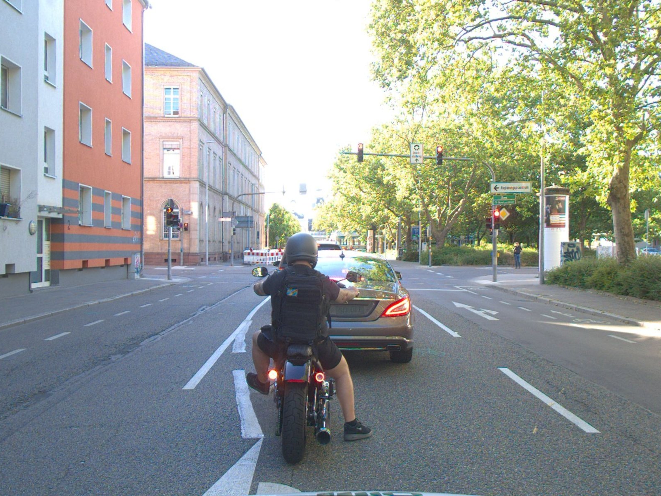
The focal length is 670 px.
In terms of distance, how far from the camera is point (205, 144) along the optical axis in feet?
168

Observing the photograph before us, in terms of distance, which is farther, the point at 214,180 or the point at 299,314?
the point at 214,180

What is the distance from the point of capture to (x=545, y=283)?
26.0 meters

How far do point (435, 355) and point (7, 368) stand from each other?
574 cm

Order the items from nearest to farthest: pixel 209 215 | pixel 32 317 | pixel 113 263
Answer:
pixel 32 317
pixel 113 263
pixel 209 215

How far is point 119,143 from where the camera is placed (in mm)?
27645

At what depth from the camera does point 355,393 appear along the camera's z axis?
17.5 ft

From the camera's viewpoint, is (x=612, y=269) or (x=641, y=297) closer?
(x=641, y=297)

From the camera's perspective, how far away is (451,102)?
2707 cm

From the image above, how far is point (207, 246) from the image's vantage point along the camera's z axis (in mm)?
48545

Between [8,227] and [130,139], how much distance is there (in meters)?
12.3

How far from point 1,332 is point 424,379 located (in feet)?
28.2

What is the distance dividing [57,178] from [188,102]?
28077mm

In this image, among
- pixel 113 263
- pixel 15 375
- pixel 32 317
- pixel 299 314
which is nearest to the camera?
pixel 299 314

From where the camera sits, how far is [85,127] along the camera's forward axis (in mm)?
24467

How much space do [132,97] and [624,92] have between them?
67.6ft

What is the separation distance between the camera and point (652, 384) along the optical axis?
7.74 metres

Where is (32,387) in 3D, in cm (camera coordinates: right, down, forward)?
(-335, 150, 755)

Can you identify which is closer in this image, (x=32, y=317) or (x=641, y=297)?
(x=32, y=317)

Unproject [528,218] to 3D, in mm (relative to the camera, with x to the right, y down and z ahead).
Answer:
(18593, -2617, 62601)

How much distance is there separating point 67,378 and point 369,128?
6843cm

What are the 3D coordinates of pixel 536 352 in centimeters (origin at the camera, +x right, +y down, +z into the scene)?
(306, 148, 991)

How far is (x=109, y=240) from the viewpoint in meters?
26.5
